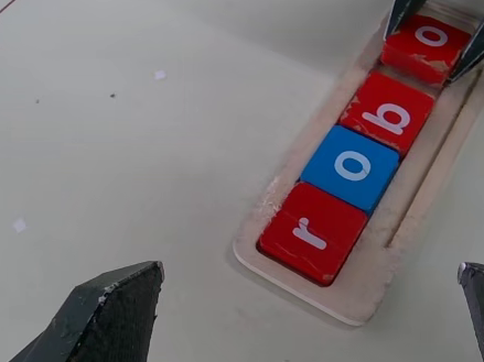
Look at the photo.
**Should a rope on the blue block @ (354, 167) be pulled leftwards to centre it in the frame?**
yes

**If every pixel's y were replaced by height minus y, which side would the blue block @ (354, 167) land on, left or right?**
right

